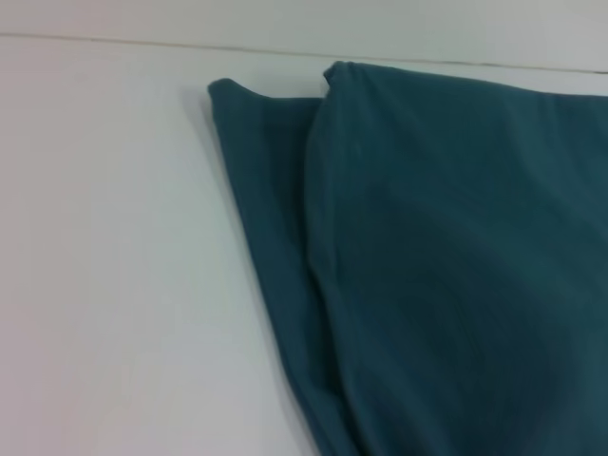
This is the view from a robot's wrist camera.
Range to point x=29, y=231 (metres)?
The camera is 0.213m from point x=29, y=231.

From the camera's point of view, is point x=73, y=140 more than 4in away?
Yes.

